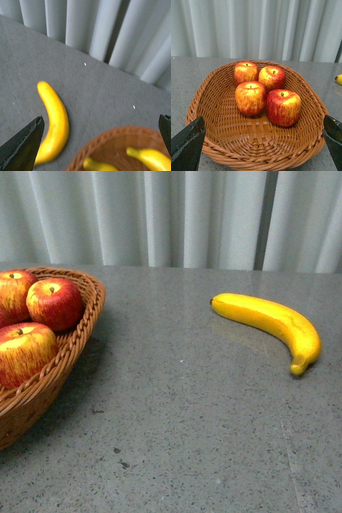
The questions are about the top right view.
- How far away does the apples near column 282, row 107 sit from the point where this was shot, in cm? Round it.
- 25 cm
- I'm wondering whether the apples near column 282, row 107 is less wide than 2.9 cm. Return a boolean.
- false
